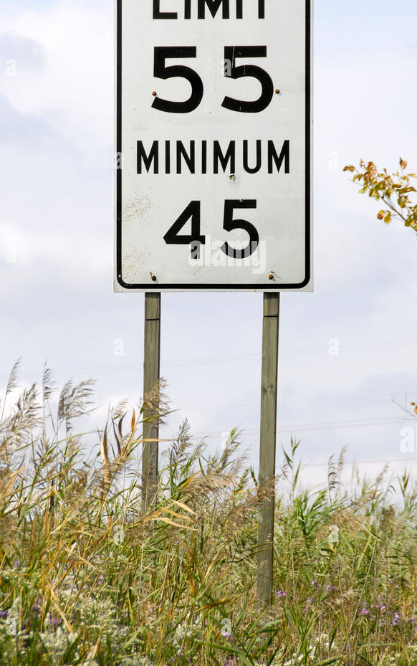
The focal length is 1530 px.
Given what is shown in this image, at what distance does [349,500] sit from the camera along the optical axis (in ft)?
34.0

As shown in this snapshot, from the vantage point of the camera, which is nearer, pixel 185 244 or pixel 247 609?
pixel 247 609

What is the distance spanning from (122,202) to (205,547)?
109 inches

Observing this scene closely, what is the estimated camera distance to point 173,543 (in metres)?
7.05

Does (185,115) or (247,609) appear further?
(185,115)

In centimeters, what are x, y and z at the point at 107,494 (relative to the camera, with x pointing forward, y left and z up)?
(680, 44, -71)

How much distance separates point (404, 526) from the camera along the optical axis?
9713 mm

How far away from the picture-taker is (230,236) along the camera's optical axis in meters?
9.27

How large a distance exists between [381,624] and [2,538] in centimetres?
268

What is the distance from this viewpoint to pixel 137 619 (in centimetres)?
599

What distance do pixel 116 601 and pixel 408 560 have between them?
3.52m

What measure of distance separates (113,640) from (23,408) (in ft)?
3.07

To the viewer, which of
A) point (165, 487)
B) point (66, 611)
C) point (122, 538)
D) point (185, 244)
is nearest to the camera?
point (66, 611)

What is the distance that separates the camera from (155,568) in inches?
277

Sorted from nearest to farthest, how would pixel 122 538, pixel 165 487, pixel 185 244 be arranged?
pixel 122 538, pixel 165 487, pixel 185 244

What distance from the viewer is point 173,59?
941 centimetres

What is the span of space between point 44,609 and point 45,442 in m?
1.39

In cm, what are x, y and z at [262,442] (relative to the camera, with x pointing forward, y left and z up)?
(918, -32, -66)

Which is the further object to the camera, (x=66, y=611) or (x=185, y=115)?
(x=185, y=115)

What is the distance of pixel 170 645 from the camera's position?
5891mm

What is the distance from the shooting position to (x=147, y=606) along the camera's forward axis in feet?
19.3

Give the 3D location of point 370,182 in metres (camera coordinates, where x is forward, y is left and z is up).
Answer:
(8.80, -0.93, 0.87)

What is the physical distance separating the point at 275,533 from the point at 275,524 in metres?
0.19
